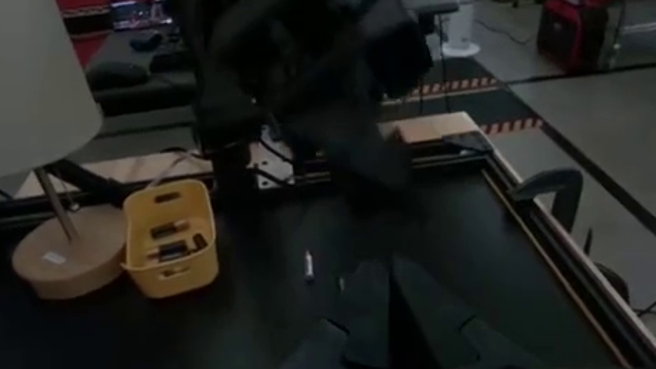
(1) Order the spot at (475, 222) and the spot at (455, 63) by distance to the camera: which is closest?
Solution: The spot at (475, 222)
(2) Can you measure the spot at (455, 63) to the spot at (282, 166) (cm)?
Solution: 303 centimeters
(3) Which sits in front relative to the camera, the spot at (583, 62) or the spot at (152, 9)?
Solution: The spot at (152, 9)
(4) Range to the spot at (282, 166) (cm)?
Solution: 70 centimeters
(5) Tell me how far into the scene the spot at (79, 318) sits, measured from the camera. Answer in cm.
Solution: 51 centimeters
